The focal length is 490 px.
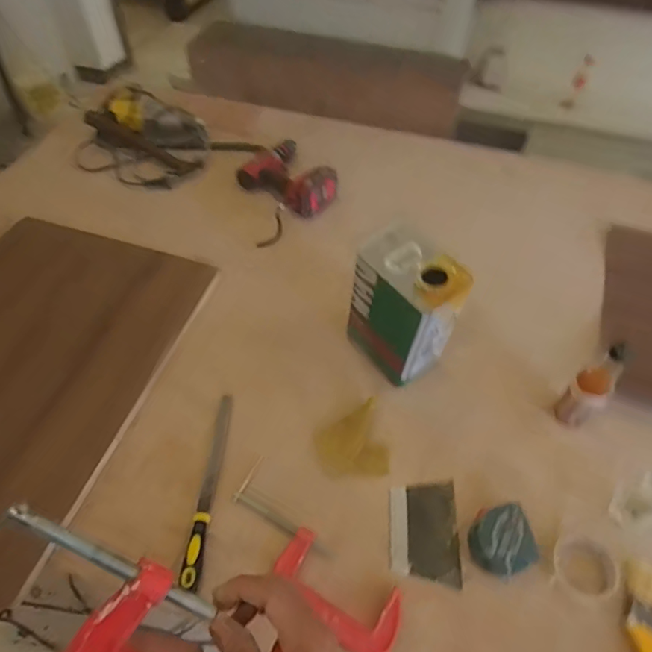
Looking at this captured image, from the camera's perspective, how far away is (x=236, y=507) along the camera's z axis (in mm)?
725

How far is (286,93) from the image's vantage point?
167.0cm

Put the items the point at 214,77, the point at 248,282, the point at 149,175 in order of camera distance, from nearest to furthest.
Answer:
1. the point at 248,282
2. the point at 149,175
3. the point at 214,77

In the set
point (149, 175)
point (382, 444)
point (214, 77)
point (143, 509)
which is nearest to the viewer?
point (143, 509)

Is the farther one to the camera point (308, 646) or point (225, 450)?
point (225, 450)

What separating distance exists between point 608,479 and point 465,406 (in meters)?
0.24

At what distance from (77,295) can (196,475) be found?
0.46m

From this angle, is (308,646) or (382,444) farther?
(382,444)

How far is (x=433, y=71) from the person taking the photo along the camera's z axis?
158.7 centimetres

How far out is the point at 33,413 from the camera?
2.595 ft

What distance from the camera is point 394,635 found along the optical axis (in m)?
0.63

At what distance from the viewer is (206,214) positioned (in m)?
1.19

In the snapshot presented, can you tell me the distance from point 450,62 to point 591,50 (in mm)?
599

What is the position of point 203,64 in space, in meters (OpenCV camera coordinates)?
(-0.427, -0.909, 1.708)

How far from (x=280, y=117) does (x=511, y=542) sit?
1.20m

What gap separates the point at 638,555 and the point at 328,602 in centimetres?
43.3

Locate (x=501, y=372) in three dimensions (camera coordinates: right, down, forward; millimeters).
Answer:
(320, 85, 895)

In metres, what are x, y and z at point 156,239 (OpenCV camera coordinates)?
(-0.419, -0.214, 1.212)

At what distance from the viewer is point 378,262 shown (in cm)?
72.9

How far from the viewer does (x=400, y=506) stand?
730 mm

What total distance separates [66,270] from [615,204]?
1.35 m

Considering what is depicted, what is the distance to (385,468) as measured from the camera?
76.1 cm

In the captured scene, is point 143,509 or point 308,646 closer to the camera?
point 308,646
